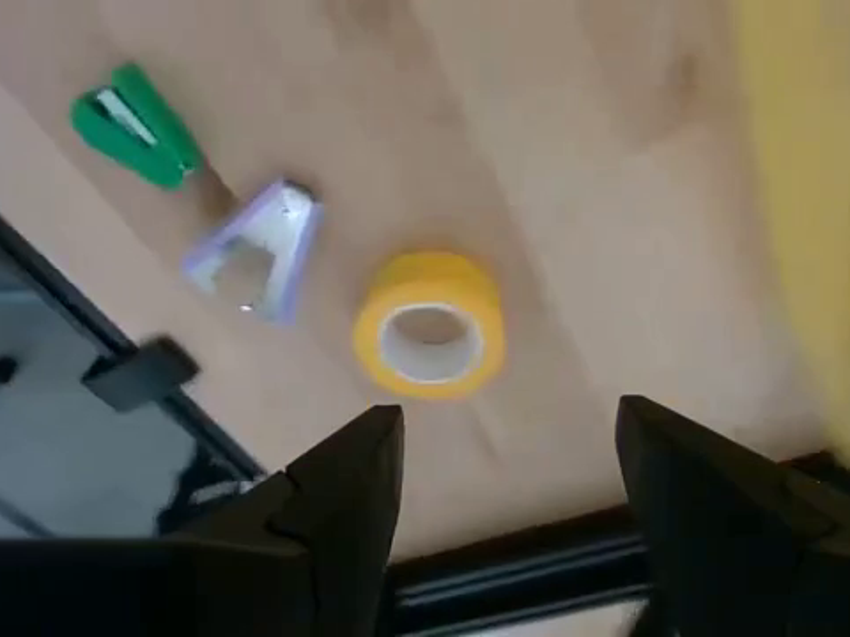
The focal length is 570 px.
Query: Is the purple stapler remover at (257,252) found on the right side of the jaws from the camera's view?
Result: No
Query: I'm aiming for the yellow tape at (429,326): left or right from here?
Result: Left
Query: What's the vertical misalignment between the gripper heading and the purple stapler remover at (257,252), seen in the wrist cam in centimeters?
Result: 0.3cm up
Query: 7cm forward along the gripper axis — would that still leave it short of the purple stapler remover at (257,252)?
Result: Yes
Query: Along the approach direction, how far is the yellow tape at (429,326) past the fingertips in centimeters?
Result: 14.5cm
